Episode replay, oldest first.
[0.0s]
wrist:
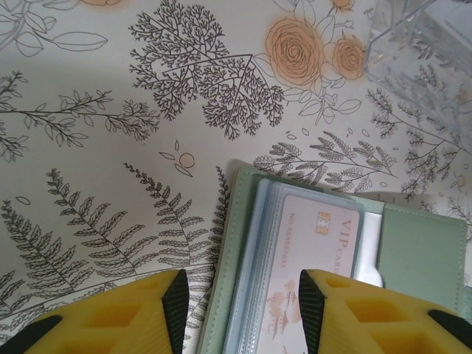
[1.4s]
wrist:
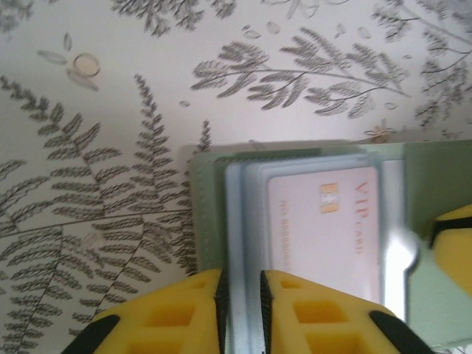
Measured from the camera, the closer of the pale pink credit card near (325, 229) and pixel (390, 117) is the pale pink credit card near (325, 229).
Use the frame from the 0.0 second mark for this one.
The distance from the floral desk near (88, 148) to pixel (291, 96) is 10.9 cm.
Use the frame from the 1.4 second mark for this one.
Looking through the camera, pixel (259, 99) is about 11.6 cm away.
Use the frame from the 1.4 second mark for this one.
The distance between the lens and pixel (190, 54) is 10.5 cm.
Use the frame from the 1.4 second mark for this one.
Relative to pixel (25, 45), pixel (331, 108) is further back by 4.1 cm.
